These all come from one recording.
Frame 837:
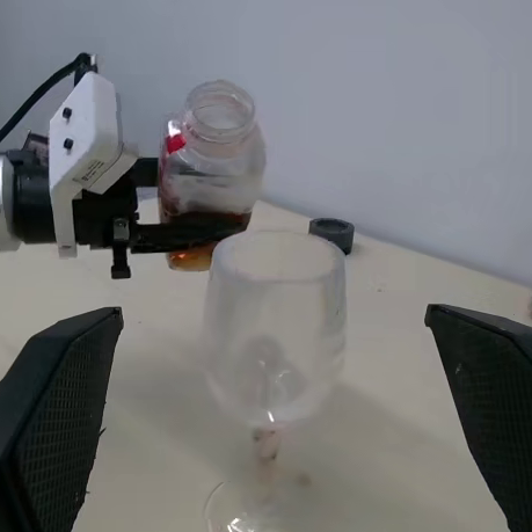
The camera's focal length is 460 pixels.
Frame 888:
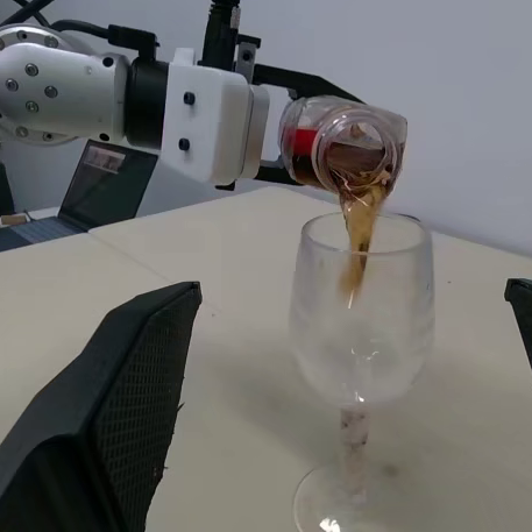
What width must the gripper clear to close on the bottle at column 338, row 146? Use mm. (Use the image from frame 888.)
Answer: 44
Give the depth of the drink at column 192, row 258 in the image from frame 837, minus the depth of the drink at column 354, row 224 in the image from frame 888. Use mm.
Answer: 81
